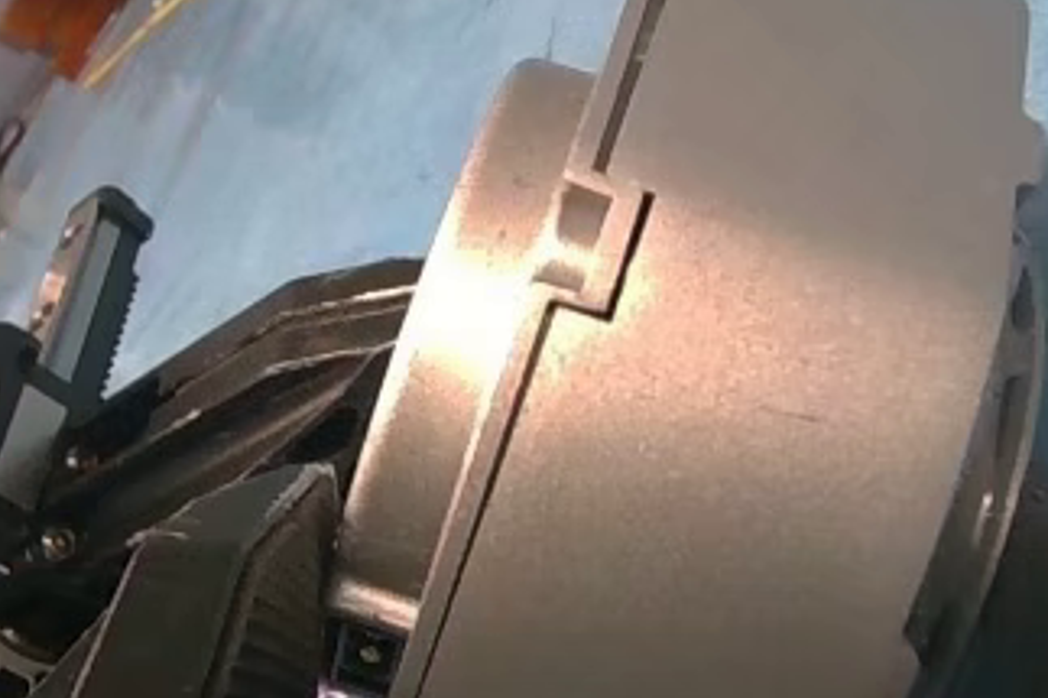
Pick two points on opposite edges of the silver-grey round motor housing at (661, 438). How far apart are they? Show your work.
True size: about 4.8 cm
Endpoints: (401, 349), (993, 553)
Size in pixels = sqrt((993 - 401)^2 + (553 - 349)^2) = 626 px
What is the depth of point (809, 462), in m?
0.08
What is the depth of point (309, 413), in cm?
15.7
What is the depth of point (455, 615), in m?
0.09
